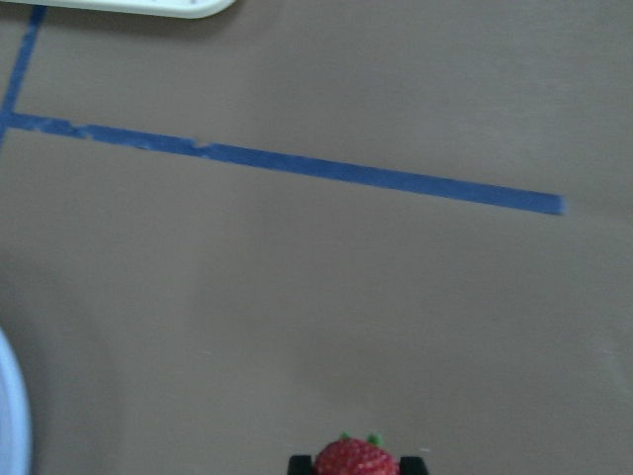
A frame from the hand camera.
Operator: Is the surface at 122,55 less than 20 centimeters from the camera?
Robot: No.
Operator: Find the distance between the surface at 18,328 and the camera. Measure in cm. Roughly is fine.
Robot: 26 centimeters.
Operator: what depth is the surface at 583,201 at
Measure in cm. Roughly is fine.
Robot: 23 centimeters.
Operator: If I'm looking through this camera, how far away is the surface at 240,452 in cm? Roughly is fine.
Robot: 23 centimeters.
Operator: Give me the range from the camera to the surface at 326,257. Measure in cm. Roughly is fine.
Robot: 24 centimeters.
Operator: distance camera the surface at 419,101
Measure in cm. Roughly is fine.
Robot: 24 centimeters.
